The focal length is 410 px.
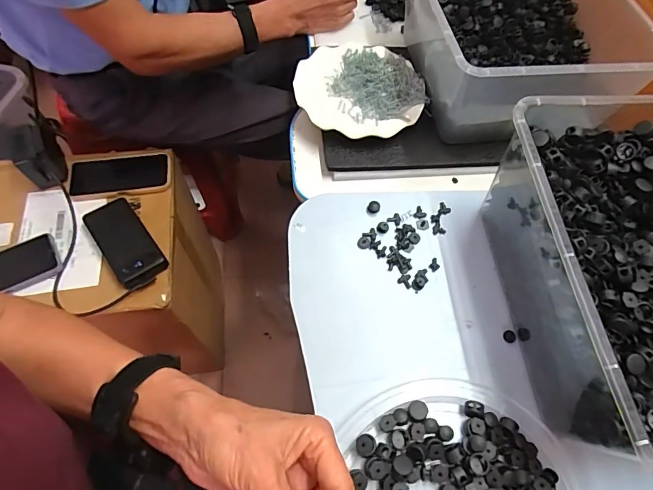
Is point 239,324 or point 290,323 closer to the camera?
point 290,323

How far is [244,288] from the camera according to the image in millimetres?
1157

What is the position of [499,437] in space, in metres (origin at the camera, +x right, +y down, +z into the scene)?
(0.151, 0.167, 0.346)

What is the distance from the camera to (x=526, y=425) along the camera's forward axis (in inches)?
13.87

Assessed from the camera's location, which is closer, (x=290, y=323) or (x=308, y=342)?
(x=308, y=342)

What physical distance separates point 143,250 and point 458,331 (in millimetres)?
515

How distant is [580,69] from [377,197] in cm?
28.3

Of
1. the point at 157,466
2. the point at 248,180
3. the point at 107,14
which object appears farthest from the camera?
the point at 248,180

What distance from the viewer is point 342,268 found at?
1.398 feet

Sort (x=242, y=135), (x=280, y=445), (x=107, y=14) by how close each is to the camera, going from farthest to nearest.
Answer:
(x=242, y=135) > (x=107, y=14) > (x=280, y=445)

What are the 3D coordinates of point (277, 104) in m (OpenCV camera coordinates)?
(-0.088, -0.259, 0.774)

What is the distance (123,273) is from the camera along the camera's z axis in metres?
0.658

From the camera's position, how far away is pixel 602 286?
330 millimetres

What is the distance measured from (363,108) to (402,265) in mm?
273

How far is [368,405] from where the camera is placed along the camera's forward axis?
357 mm

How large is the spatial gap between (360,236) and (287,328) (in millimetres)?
635

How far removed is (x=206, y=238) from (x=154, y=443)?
2.903 ft

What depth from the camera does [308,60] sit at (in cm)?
60.8

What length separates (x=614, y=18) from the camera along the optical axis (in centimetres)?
55.1

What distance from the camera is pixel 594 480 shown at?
37.0cm

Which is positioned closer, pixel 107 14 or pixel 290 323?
pixel 107 14

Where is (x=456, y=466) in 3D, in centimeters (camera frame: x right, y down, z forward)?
(10.8, 18.4, 33.3)

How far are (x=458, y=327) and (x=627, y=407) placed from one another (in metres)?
0.173
